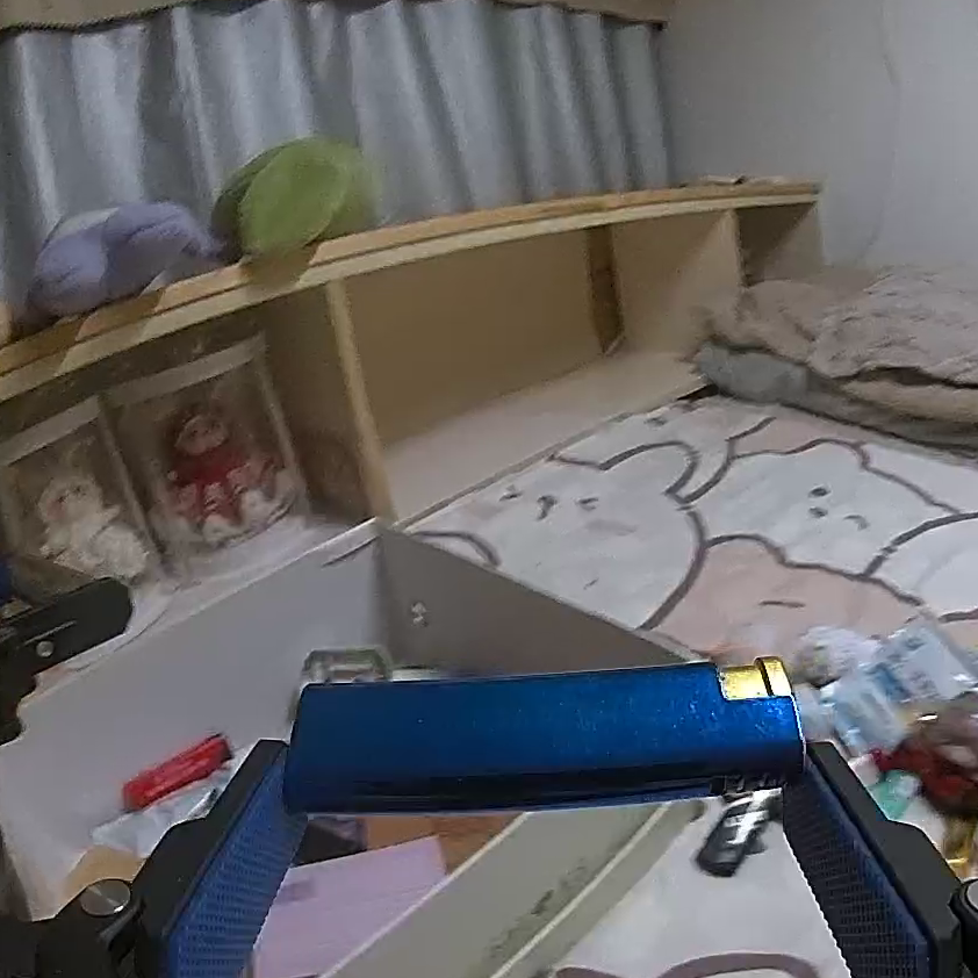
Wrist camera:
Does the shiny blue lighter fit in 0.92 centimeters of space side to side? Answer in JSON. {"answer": false}
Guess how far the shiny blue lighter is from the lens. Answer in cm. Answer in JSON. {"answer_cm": 10.4}
